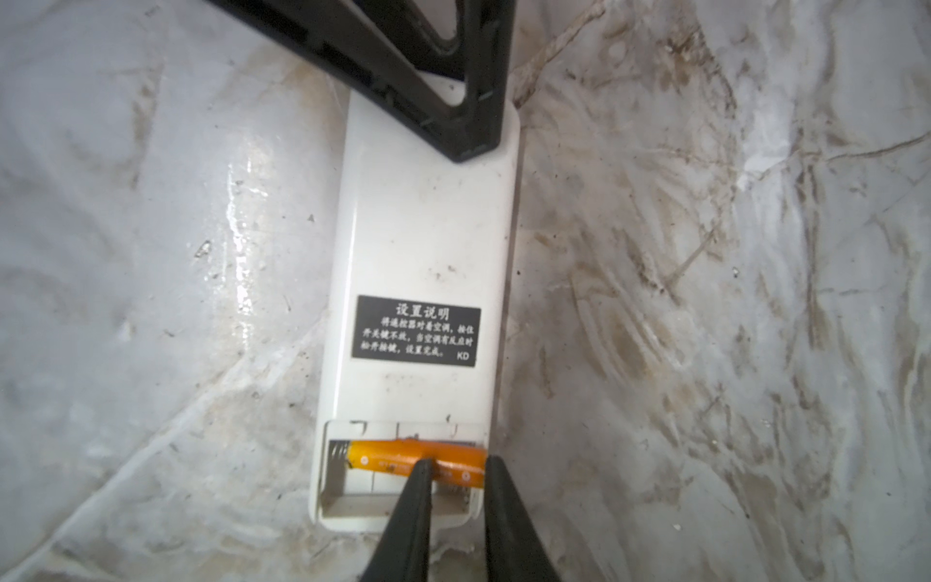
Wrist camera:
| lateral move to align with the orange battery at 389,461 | Left: 1.9cm |
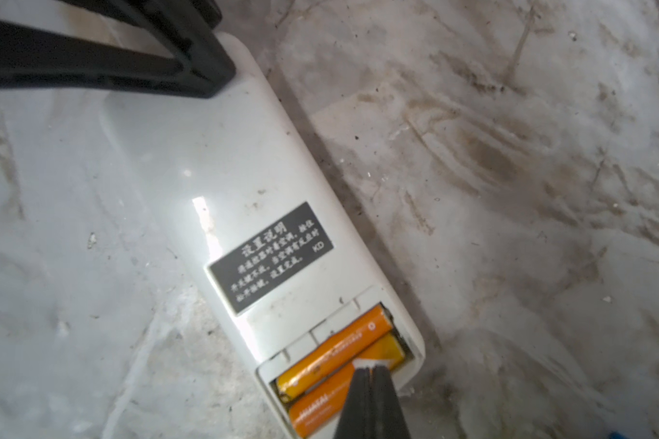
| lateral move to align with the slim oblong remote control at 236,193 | Left: 4.2cm |
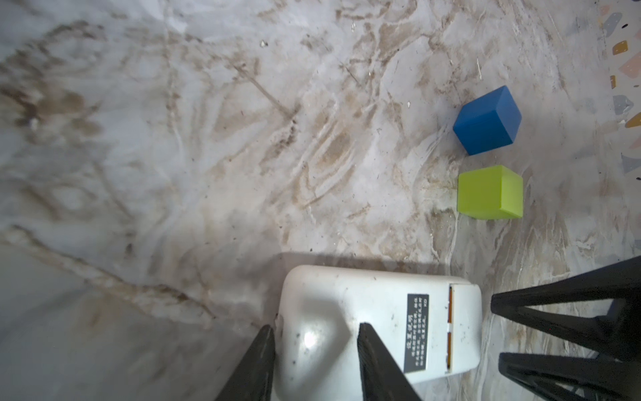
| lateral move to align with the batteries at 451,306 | Right: 8.3cm |
